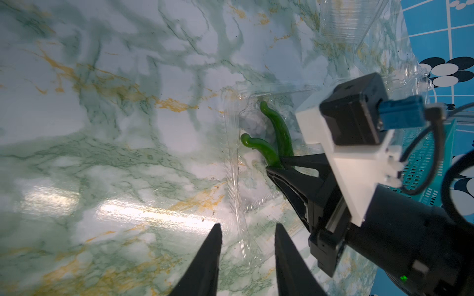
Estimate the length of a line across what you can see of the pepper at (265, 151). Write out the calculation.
Actual size ~ 6.3 cm
Opposite edges: (244, 133), (282, 166)
Apparent size = sqrt((282 - 244)**2 + (166 - 133)**2) = 50 px
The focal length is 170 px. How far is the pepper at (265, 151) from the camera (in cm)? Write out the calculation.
Depth = focal length * actual size / apparent size = 170 * 6.3 / 50 = 21.4 cm
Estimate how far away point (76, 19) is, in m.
0.119
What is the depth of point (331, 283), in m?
0.409
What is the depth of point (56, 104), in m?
0.120
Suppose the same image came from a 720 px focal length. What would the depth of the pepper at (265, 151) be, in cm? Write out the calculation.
Depth = focal length * actual size / apparent size = 720 * 6.3 / 50 = 90.7 cm
